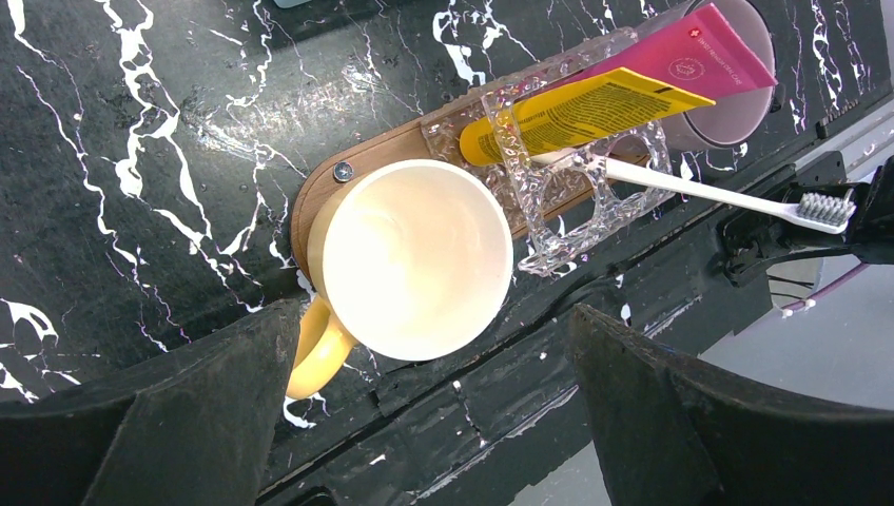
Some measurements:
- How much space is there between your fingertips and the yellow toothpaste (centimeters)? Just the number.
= 10.5
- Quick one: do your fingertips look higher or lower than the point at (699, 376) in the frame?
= higher
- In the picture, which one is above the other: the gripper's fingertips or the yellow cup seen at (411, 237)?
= the yellow cup seen at (411, 237)
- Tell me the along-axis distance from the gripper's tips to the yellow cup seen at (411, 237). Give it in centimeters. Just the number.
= 5.8
